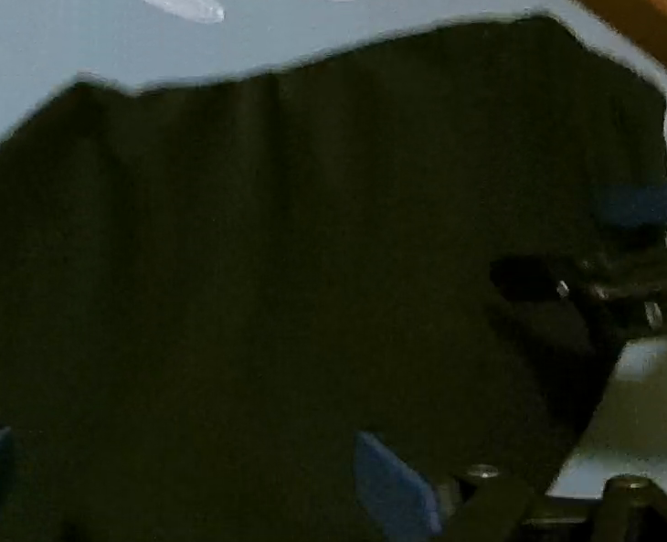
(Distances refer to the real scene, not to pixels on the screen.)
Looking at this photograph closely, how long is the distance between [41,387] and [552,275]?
0.19 metres

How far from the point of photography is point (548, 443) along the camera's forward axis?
269 mm

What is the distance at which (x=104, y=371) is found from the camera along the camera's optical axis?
22.1 cm

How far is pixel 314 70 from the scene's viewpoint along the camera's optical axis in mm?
356

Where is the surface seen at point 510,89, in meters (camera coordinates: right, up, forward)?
(0.106, 0.104, 0.380)

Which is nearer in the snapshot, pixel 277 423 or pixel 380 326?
pixel 277 423

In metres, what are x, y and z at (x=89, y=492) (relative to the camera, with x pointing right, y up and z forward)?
(-0.074, -0.070, 0.195)

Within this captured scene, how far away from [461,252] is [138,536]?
7.42 inches

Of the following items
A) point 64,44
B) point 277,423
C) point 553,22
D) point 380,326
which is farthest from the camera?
point 553,22

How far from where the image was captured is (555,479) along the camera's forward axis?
10.21 inches

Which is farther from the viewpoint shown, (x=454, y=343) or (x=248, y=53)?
(x=248, y=53)

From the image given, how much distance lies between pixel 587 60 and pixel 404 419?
11.14 inches

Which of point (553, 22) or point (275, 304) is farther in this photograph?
point (553, 22)

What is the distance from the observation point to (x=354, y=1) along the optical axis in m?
0.47

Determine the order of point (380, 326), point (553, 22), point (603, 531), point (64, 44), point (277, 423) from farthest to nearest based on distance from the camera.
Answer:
point (553, 22) → point (64, 44) → point (380, 326) → point (277, 423) → point (603, 531)

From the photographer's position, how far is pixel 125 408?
0.710ft

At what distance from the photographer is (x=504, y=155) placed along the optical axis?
351 millimetres

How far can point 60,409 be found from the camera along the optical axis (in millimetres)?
207

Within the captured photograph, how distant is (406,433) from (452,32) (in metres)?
0.27

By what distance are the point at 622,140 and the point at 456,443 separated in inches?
9.05

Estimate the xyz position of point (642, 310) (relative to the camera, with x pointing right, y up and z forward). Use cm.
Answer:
(10.2, -1.2, 20.5)

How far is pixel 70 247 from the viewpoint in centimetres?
24.2

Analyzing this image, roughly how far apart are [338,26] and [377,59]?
0.08 metres
